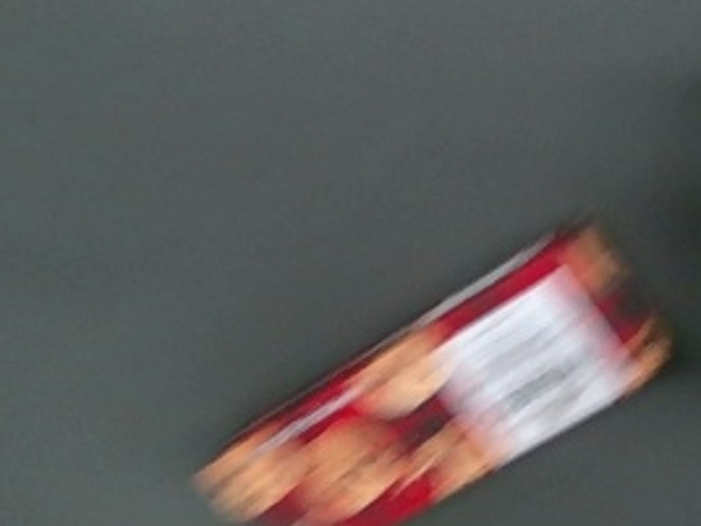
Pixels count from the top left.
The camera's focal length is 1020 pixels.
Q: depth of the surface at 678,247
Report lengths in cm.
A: 47.9 cm.
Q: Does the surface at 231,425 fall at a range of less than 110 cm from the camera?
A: Yes.
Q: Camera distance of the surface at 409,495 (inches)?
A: 20.1 in.
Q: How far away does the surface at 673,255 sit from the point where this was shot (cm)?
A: 48.2 cm.
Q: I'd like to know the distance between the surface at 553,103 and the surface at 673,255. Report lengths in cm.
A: 9.6 cm.
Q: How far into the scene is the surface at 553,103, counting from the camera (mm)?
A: 467 mm.
